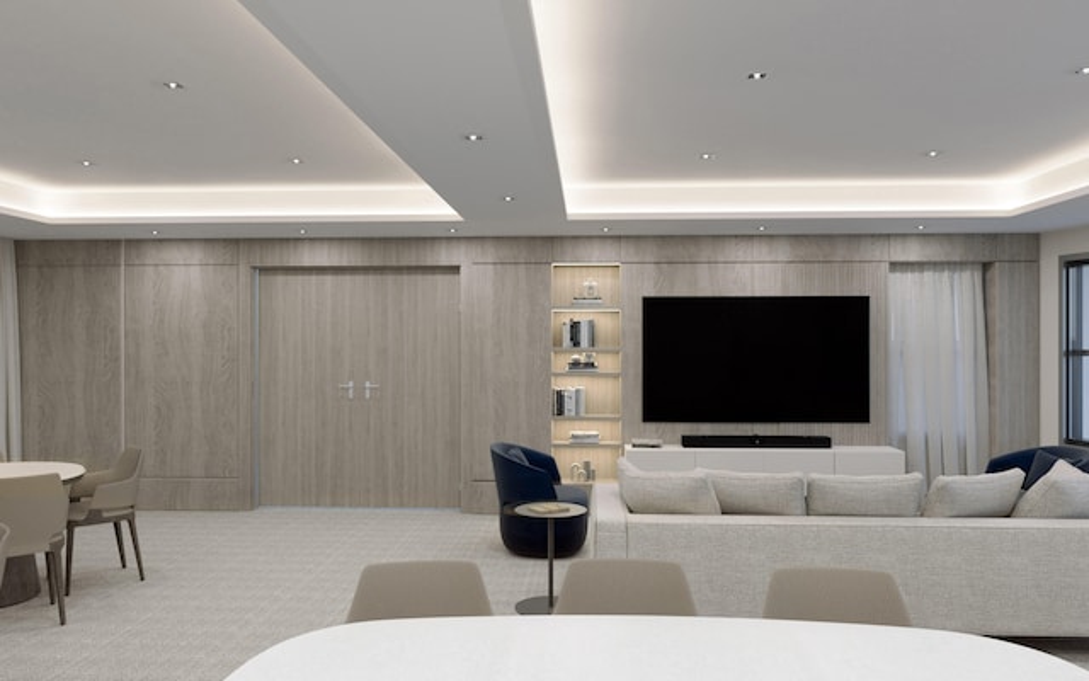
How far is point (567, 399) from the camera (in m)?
8.19
